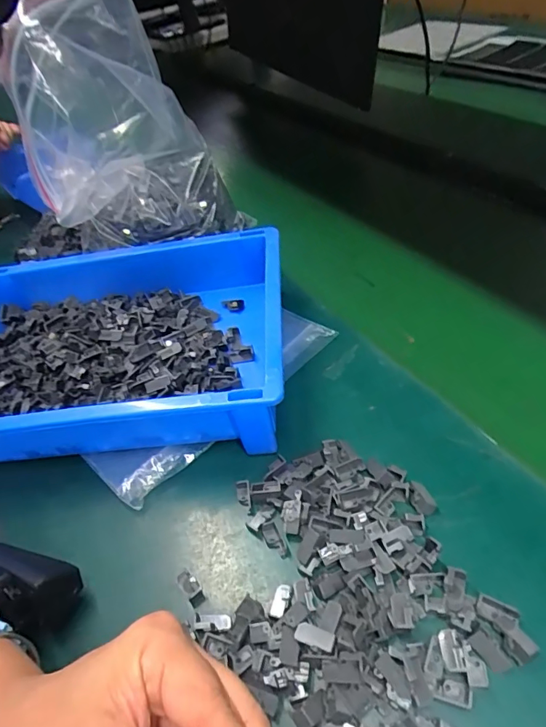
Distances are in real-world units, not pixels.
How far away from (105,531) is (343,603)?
171 mm

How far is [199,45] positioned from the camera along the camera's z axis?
1.469 m

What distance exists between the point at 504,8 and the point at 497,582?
4.322 ft

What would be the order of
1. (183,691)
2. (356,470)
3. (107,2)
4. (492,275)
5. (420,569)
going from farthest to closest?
(492,275) → (107,2) → (356,470) → (420,569) → (183,691)

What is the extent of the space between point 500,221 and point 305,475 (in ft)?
1.410

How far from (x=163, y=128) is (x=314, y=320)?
0.241m

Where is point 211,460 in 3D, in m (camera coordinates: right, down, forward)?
(-0.047, 0.075, 0.351)

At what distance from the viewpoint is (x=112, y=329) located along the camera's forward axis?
1.359 ft

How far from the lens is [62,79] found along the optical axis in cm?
39.4

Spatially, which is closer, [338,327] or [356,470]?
[356,470]

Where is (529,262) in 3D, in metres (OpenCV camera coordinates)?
(0.314, -0.123, 0.591)

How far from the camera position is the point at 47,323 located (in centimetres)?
43.2

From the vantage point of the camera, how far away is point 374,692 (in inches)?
9.16

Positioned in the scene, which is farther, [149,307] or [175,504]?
[149,307]

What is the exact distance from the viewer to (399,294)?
1.499 feet

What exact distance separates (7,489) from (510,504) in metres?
0.371

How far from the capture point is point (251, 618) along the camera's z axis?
265 millimetres

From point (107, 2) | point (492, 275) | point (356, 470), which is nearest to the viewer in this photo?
point (356, 470)

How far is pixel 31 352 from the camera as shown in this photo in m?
0.416

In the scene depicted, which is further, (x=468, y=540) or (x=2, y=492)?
(x=2, y=492)

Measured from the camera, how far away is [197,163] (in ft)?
1.399

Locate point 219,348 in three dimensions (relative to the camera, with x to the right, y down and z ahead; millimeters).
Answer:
(-47, -13, 407)

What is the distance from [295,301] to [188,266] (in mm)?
111
